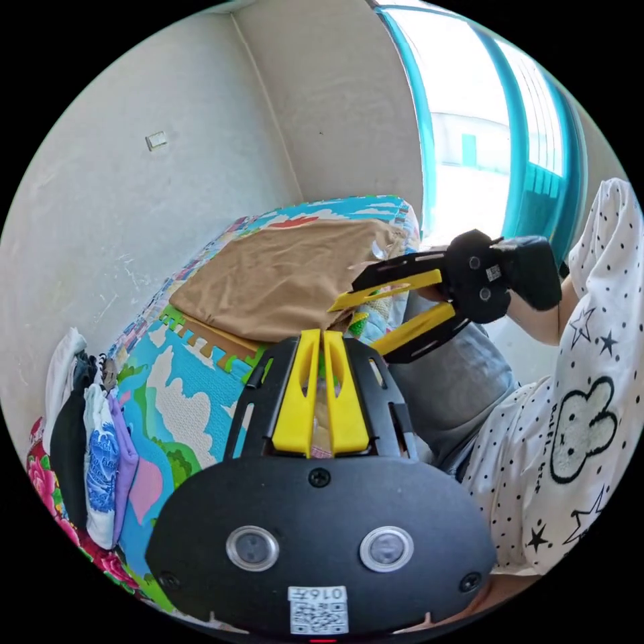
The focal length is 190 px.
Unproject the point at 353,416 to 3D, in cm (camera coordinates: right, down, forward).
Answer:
(1.2, 3.5, 7.0)

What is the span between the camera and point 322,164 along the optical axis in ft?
4.660

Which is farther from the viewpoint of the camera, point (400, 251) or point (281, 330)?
point (400, 251)

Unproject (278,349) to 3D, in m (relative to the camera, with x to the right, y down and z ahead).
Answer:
(-0.025, 0.012, 0.102)

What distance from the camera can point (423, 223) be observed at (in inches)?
61.16

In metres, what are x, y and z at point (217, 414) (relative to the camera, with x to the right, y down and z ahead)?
(-0.189, 0.155, 0.283)

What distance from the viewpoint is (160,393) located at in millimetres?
357

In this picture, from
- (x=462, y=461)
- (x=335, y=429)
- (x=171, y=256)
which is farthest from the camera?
(x=171, y=256)

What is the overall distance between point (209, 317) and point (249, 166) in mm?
1500

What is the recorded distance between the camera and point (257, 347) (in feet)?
1.134

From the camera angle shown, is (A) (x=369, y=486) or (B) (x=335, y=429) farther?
(B) (x=335, y=429)

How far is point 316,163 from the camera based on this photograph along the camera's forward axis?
143.1 cm

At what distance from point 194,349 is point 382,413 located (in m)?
0.493

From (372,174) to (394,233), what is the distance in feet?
4.774

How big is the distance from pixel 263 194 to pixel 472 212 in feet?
6.734

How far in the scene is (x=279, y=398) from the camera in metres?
0.076

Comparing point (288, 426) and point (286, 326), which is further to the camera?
point (286, 326)

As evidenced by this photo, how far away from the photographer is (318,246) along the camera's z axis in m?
0.472

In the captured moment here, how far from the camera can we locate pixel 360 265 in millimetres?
371

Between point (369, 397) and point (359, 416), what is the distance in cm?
1.1

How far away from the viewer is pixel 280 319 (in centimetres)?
35.4

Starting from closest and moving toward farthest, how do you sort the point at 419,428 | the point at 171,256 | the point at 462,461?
the point at 462,461, the point at 419,428, the point at 171,256

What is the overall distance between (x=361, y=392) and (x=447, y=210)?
2.251m
